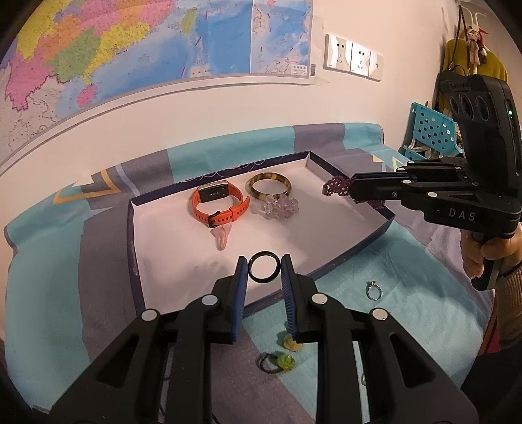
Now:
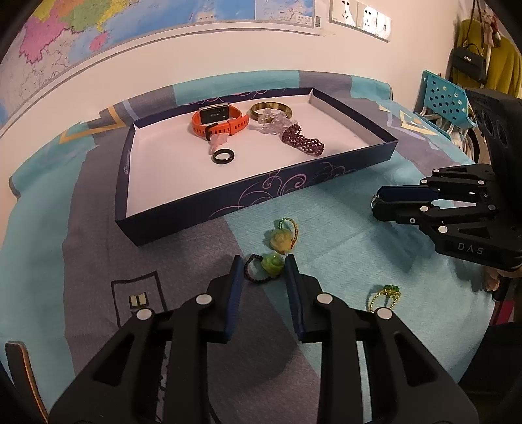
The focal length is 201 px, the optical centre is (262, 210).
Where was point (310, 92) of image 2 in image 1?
[307, 156]
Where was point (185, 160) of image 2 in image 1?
[192, 253]
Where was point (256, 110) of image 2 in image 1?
[254, 183]
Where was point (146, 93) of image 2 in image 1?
[139, 158]
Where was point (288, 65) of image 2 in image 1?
[283, 121]
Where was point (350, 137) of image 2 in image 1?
[348, 210]
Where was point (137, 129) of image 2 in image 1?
[135, 207]
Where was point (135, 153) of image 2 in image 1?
[137, 237]
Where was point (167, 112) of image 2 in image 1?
[165, 189]
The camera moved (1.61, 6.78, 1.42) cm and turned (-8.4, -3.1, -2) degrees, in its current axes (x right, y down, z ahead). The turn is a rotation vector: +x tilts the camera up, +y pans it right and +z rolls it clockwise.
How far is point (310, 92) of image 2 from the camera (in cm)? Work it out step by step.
Match in image 1: (307, 156)
Lens distortion: too large to triangulate
Estimated depth ≈ 30.5 cm
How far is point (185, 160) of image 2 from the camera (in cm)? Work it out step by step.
Match in image 1: (192, 253)
Lens distortion: too large to triangulate
Estimated depth ≈ 20.0 cm
